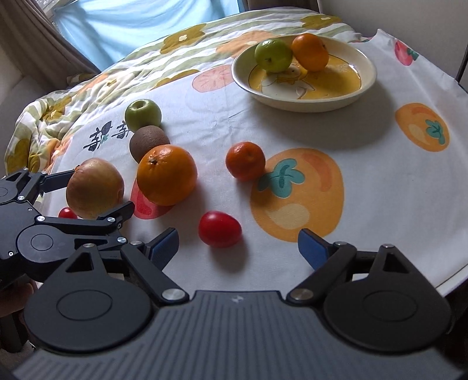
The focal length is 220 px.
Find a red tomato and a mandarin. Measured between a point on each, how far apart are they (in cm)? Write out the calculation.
Red tomato: pixel (220, 229), depth ≈ 17.1 cm
Mandarin: pixel (246, 164), depth ≈ 19.6 cm
Difference in the image plane ≈ 5.7 cm
Depth difference = 19.6 − 17.1 = 2.5 cm
Total distance = √(difference in the image plane² + depth difference²) = √(5.7² + 2.5²) = 6.2 cm
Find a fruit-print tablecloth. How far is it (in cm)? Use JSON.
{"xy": [380, 175], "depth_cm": 18.0}
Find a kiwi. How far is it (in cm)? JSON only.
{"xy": [148, 142], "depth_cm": 23.8}
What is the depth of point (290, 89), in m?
0.265
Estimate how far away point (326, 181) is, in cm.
19.3
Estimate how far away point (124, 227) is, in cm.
22.0
